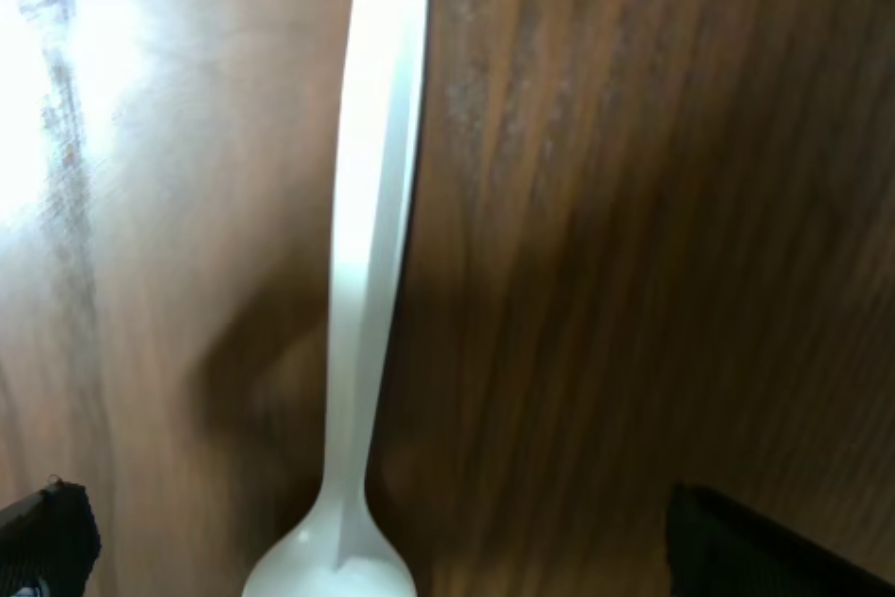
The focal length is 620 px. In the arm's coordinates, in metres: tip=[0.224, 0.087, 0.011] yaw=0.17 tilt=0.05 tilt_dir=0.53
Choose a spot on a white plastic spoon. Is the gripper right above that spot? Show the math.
White plastic spoon: at (327, 592)
Spot straight below the gripper: (362, 425)
Offset right in the image ≈ -0.008 m
Offset up in the image ≈ -0.041 m
Image right, in the arm's axes = (cos(yaw), sin(yaw)) = (cos(0.17), sin(0.17)) = (0.986, 0.169)
Image up, in the arm's axes = (-sin(yaw), cos(yaw)) = (-0.169, 0.986)
Move = offset right * image right + offset up * image up = -0.008 * (0.986, 0.169) + (-0.041) * (-0.169, 0.986) = (-0.001, -0.042) m
New position = tip + move = (0.224, 0.087) + (-0.001, -0.042) = (0.223, 0.045) m
Length of the move = sqrt((-0.001)^2 + (-0.042)^2) = 0.042 m
Lined up (within 0.02 m)? 0.042 >= 0.02, so no
